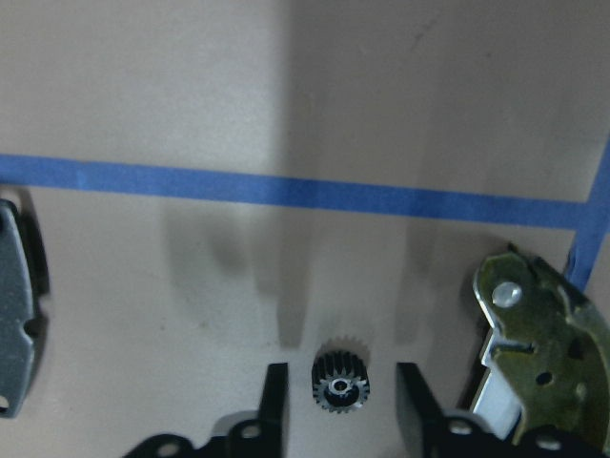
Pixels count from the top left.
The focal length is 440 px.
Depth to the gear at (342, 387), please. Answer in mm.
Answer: Maybe 169 millimeters.
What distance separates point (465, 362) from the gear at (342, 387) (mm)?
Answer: Looks like 49 millimeters.
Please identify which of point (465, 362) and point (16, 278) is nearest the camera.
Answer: That would be point (16, 278).
